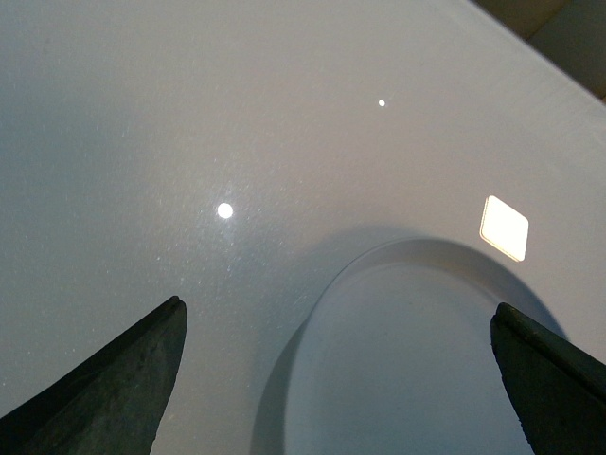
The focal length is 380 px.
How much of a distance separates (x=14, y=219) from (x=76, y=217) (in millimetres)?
29

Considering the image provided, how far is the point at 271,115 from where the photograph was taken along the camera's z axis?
29.3 centimetres

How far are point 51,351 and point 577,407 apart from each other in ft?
0.673

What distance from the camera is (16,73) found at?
23.9 cm

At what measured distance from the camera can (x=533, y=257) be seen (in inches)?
12.84

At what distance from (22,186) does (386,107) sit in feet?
0.938

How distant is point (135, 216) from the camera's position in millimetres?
220

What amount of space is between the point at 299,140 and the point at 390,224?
0.094 m

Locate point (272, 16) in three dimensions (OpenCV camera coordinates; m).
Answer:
(-0.028, -0.202, 0.351)

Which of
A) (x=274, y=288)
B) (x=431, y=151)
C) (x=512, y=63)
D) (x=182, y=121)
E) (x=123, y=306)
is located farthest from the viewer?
(x=512, y=63)

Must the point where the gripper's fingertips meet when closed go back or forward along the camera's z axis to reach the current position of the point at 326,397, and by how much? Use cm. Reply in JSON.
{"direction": "forward", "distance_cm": 10.3}

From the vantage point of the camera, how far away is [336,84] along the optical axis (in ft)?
1.103

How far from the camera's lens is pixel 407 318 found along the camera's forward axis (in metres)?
0.248

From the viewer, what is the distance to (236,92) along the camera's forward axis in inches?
11.48

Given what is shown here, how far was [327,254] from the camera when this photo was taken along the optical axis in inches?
9.79

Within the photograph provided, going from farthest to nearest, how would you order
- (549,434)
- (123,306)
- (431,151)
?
(431,151), (123,306), (549,434)

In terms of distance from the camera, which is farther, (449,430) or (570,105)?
(570,105)

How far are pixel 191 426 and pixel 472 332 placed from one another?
191mm

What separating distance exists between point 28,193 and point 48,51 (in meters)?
0.114

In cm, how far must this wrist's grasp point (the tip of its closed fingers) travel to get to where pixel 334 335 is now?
12.8

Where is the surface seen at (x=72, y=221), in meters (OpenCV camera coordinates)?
(-0.128, -0.006, 0.209)

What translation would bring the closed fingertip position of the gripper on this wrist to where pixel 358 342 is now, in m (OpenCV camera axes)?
(0.025, 0.045, 0.125)

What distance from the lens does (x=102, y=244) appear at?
20.8cm

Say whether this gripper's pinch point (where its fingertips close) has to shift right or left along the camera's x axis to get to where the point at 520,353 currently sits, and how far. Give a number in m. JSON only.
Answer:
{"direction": "right", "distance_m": 0.042}

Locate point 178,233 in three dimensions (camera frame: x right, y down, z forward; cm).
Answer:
(-7.3, 0.1, 22.2)

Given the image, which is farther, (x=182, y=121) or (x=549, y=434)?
(x=182, y=121)
